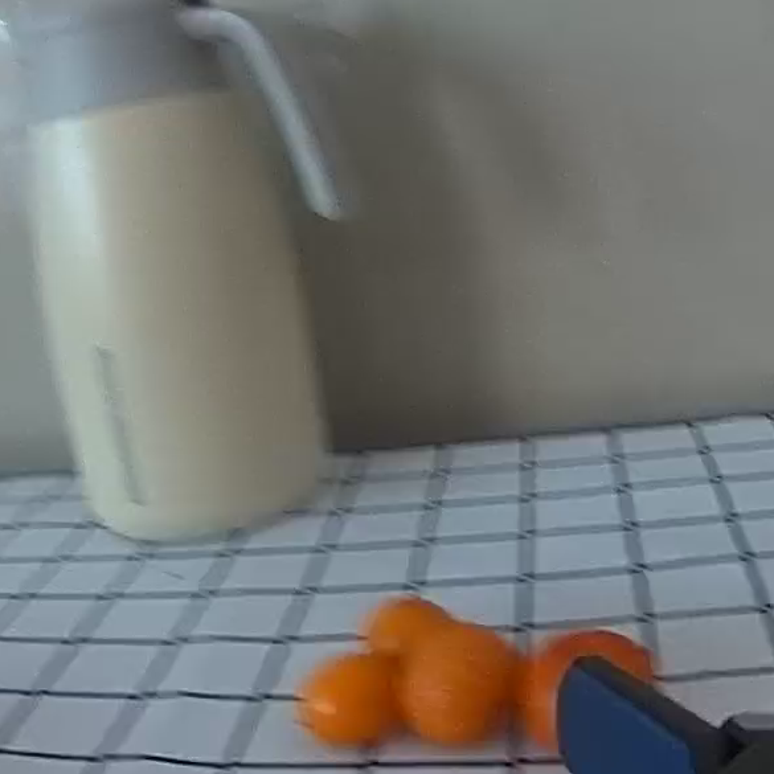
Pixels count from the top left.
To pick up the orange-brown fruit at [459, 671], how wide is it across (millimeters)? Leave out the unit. 34
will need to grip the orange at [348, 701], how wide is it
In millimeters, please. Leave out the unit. 32
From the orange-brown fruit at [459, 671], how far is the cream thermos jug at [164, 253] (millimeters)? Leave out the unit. 247
